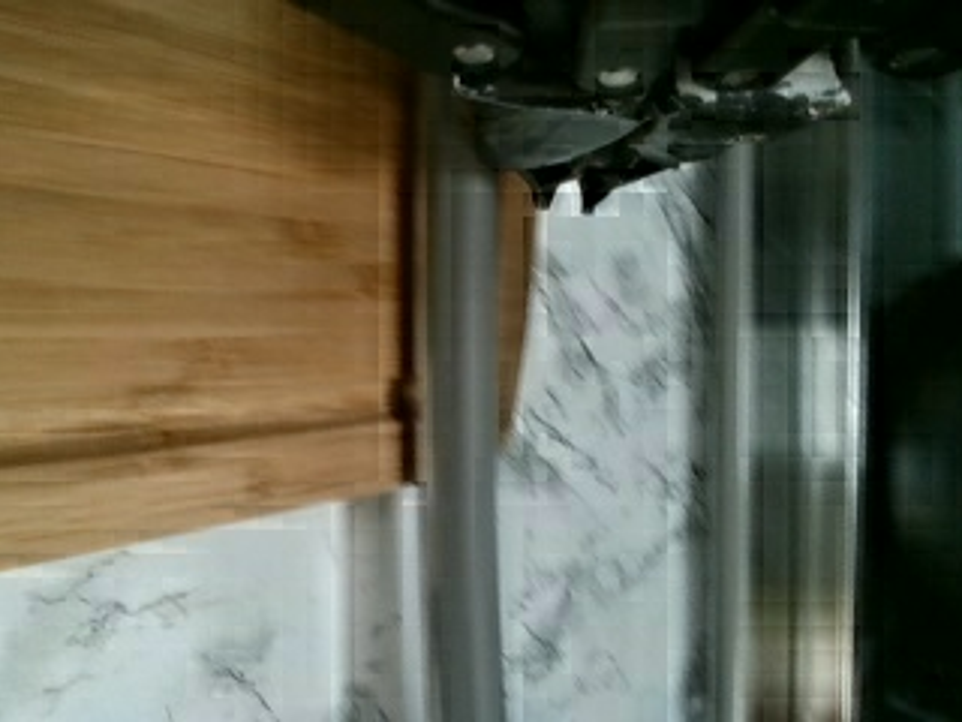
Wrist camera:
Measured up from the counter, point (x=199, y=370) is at 0.02 m.
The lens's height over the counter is 0.15 m.
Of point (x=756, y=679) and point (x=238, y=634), point (x=756, y=679) is higher.
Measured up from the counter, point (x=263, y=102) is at 0.02 m.
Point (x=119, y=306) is 0.02 m above the counter.
